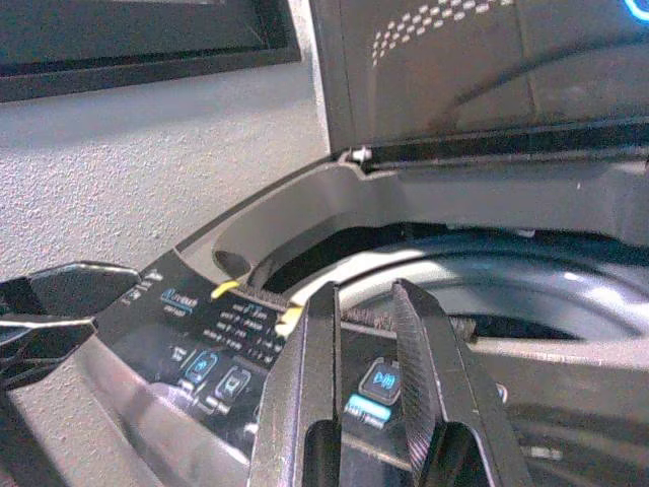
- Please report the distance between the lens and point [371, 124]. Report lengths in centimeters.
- That's 53.8 centimeters.
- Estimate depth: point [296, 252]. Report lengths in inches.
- Depth: 20.1 inches.
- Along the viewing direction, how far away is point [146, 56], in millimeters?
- Estimated at 533 millimeters.
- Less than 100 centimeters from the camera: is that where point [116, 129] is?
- yes
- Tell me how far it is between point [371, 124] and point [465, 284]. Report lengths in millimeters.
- It comes to 240 millimeters.
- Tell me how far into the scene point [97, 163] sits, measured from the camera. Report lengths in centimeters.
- Its depth is about 51.2 centimeters.
